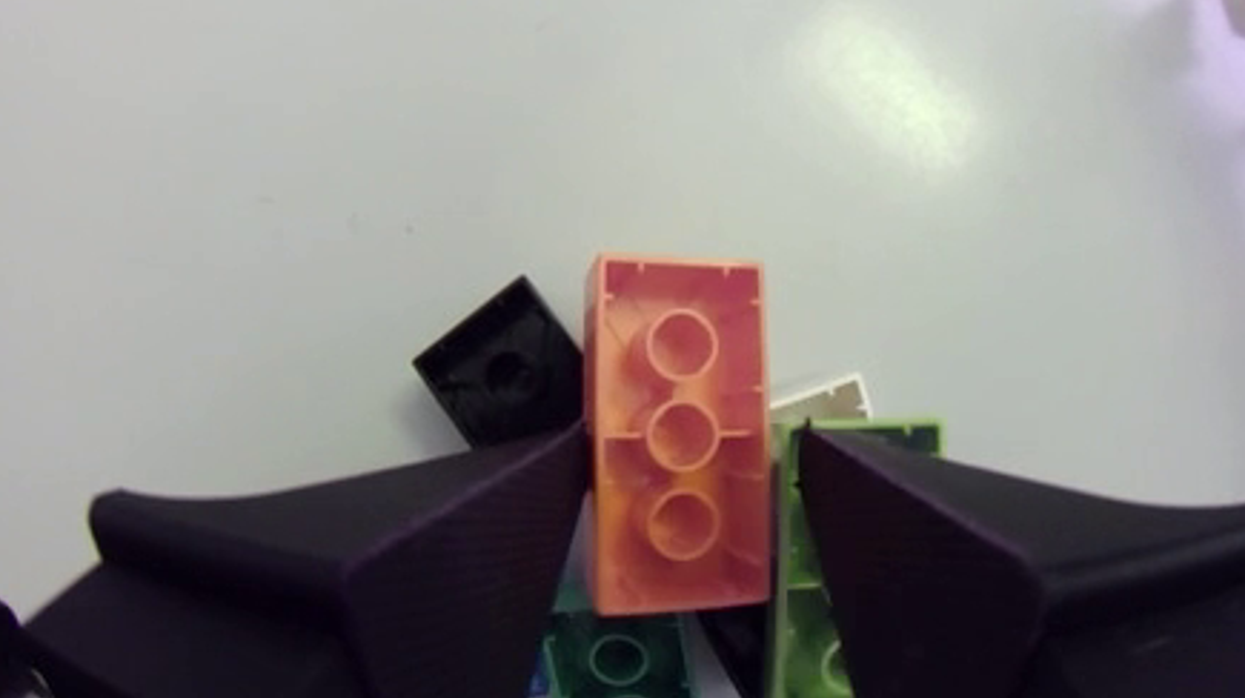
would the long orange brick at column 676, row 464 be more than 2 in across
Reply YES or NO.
NO

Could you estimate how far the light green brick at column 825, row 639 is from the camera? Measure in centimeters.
Roughly 11.3 cm from the viewpoint.

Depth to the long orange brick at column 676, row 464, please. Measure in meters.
Looks like 0.127 m.

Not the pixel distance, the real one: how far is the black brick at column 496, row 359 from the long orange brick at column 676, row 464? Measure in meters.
They're about 0.043 m apart.

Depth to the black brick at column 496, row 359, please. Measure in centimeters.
Its depth is about 13.2 cm.

